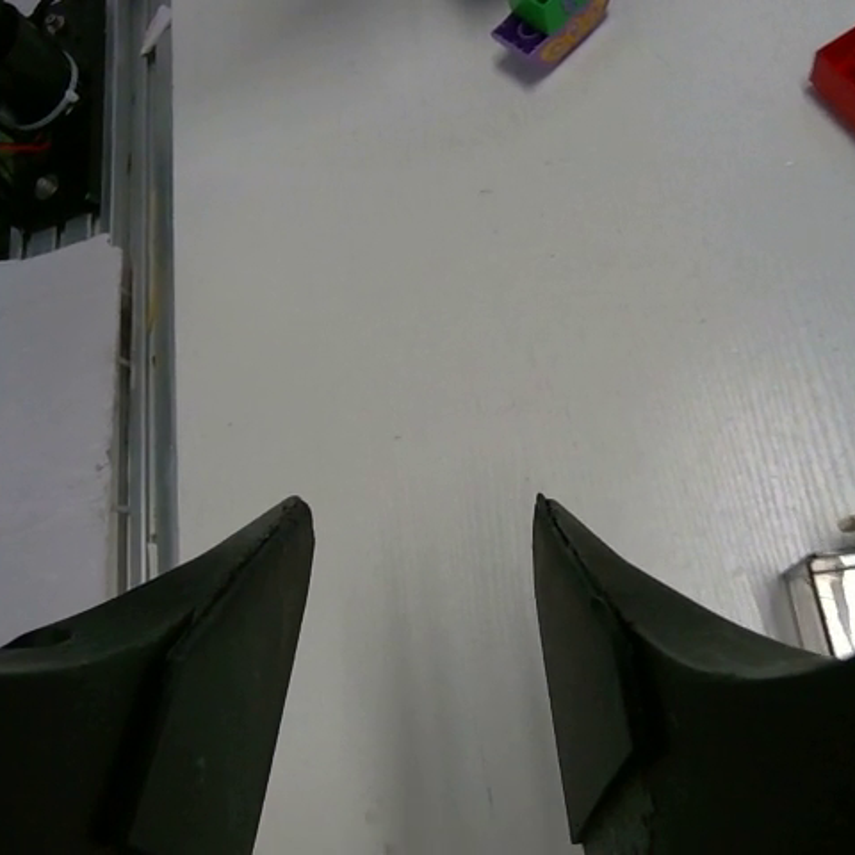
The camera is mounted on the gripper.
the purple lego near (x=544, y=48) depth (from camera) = 0.373 m.
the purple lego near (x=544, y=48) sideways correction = Right by 0.054 m.
